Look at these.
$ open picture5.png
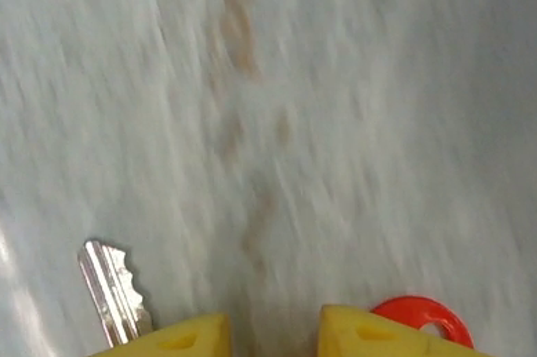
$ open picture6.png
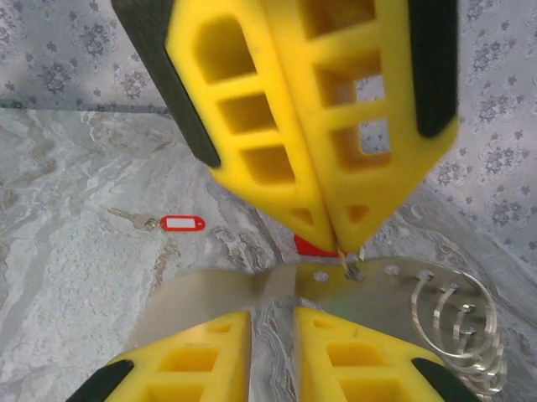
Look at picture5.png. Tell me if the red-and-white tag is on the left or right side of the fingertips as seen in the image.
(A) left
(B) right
(B) right
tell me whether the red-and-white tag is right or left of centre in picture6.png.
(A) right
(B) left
(B) left
